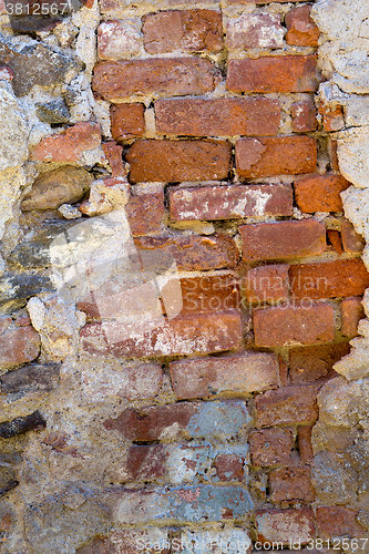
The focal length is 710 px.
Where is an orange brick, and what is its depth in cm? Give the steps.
Location: (274, 74)
Edge pixels: (227, 75), (317, 72)
Apparent span = √((317 - 227)² + (75 - 72)²) = 90 px
True span ≈ 14.5 cm
Distance from the camera = focal length · true span / apparent span = 710 · 14.5 / 90 = 114.4 cm
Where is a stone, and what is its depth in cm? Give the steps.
Location: (58, 188)
Edge pixels: (21, 204), (92, 175)
Apparent span = √((92 - 21)² + (204 - 175)²) = 77 px
True span ≈ 12.5 cm
Distance from the camera = focal length · true span / apparent span = 710 · 12.5 / 77 = 115.3 cm
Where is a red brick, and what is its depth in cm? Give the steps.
Location: (165, 336)
Edge pixels: (82, 341), (241, 331)
Apparent span = √((241 - 82)² + (341 - 331)²) = 159 px
True span ≈ 25.9 cm
Distance from the camera = focal length · true span / apparent span = 710 · 25.9 / 159 = 115.7 cm
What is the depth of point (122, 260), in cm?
115.9
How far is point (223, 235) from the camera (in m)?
1.160
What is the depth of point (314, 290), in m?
1.161
